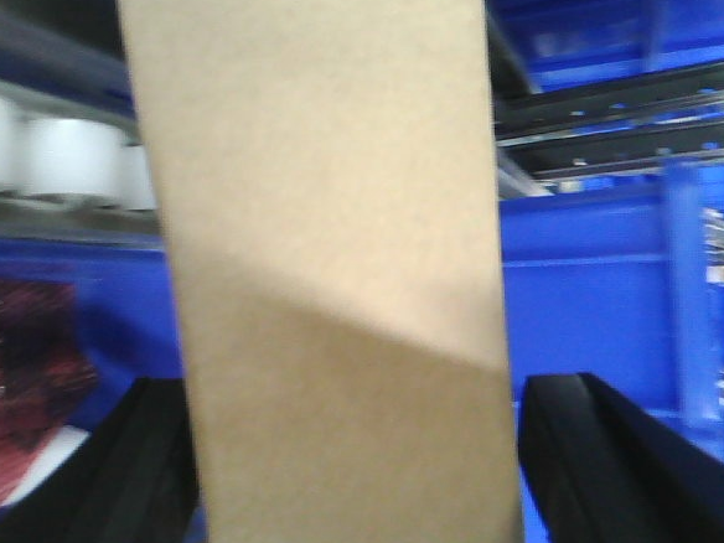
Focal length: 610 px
<question>Okay, pixel column 242, row 31 versus pixel column 520, row 248: which one's closer to the camera? Reply in plain English.</question>
<answer>Checking pixel column 242, row 31 against pixel column 520, row 248, the one with less depth is pixel column 242, row 31.</answer>
<question>Okay, pixel column 9, row 383 versus pixel column 263, row 185: which one's closer to the camera? Reply in plain English.</question>
<answer>Checking pixel column 9, row 383 against pixel column 263, row 185, the one with less depth is pixel column 263, row 185.</answer>
<question>Okay, pixel column 616, row 269 versus pixel column 203, row 268: which one's closer to the camera? Reply in plain English.</question>
<answer>Checking pixel column 616, row 269 against pixel column 203, row 268, the one with less depth is pixel column 203, row 268.</answer>
<question>How far do you reckon pixel column 203, row 268 is from pixel column 263, row 185? Reply in plain English.</question>
<answer>The distance of pixel column 203, row 268 from pixel column 263, row 185 is about 1.5 centimeters.</answer>
<question>What is the depth value of pixel column 609, row 205? Reply in plain English.</question>
<answer>Pixel column 609, row 205 has a depth from the camera of 28.0 centimeters.</answer>
